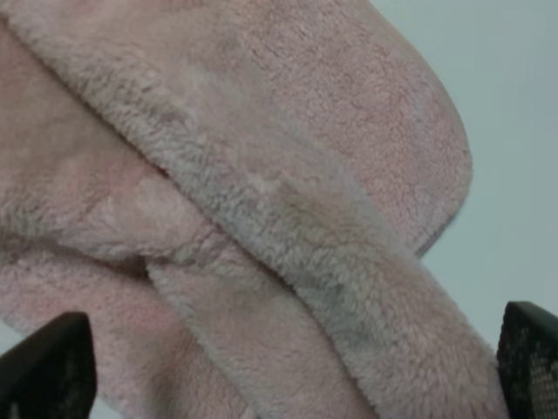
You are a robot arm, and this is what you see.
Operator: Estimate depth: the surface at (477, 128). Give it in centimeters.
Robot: 21.6 centimeters.
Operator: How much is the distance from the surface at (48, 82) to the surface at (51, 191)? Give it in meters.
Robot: 0.033 meters.
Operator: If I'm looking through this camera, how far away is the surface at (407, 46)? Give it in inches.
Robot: 7.9 inches.
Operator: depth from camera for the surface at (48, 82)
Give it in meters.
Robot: 0.154 meters.
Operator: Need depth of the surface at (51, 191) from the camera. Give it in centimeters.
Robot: 14.8 centimeters.
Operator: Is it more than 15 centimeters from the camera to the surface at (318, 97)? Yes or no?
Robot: Yes.
